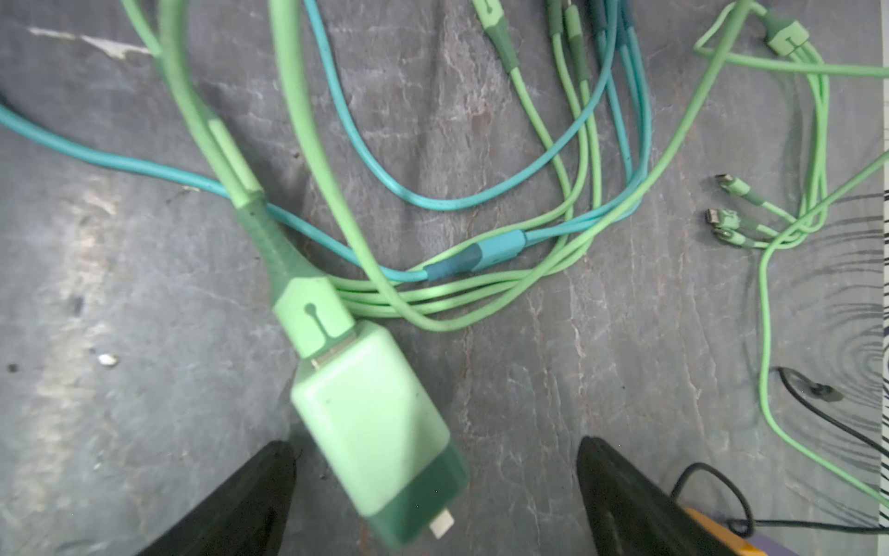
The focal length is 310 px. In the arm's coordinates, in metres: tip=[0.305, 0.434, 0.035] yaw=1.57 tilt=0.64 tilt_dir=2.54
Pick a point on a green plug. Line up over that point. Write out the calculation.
Green plug: at (375, 432)
Going straight down, the gripper lands at: (431, 453)
Gap right in the image: about -0.020 m
Gap up in the image: about 0.015 m
Image right, in the arm's axes = (cos(yaw), sin(yaw)) = (cos(1.57), sin(1.57)) = (0.001, 1.000)
Image up, in the arm's axes = (-sin(yaw), cos(yaw)) = (-1.000, 0.001)
Move = gap right * image right + gap up * image up = -0.020 * (0.001, 1.000) + 0.015 * (-1.000, 0.001) = (-0.015, -0.020) m
Target = tip + move = (0.305, 0.434) + (-0.015, -0.020) = (0.290, 0.414) m
Distance to move = sqrt((-0.015)^2 + (-0.020)^2) = 0.025 m
Already lined up (within 0.02 m)? 0.025 >= 0.02, so no
